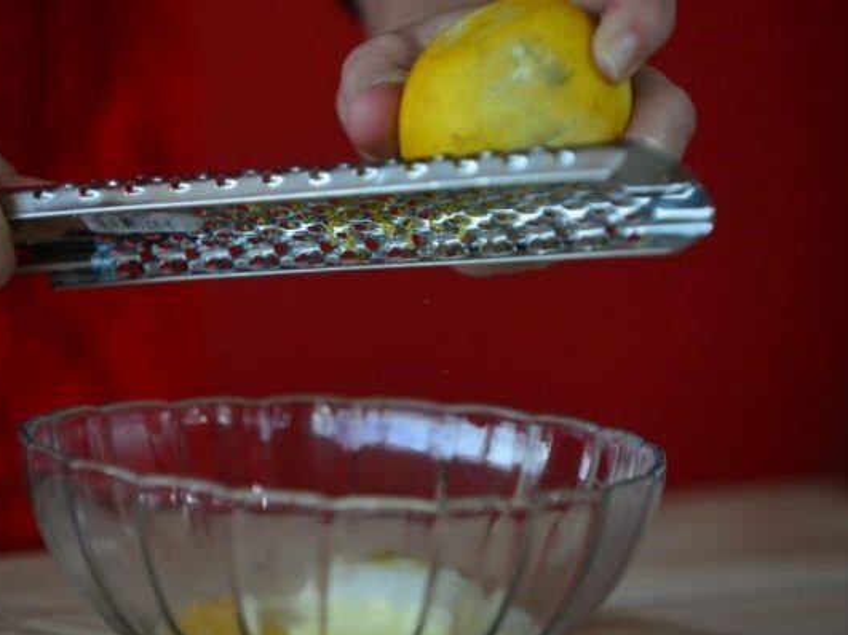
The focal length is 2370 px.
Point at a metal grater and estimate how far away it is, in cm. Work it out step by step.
Pixel: (361, 216)
Endpoints: (16, 235), (706, 197)
Apparent span = sqrt((706 - 16)^2 + (235 - 197)^2) = 691 px
Actual span: about 21.0 cm
Depth = focal length * actual span / apparent span = 2370 * 21.0 / 691 = 72.0 cm
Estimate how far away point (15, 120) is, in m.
0.985
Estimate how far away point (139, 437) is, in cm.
76.0
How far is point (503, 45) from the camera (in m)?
0.724
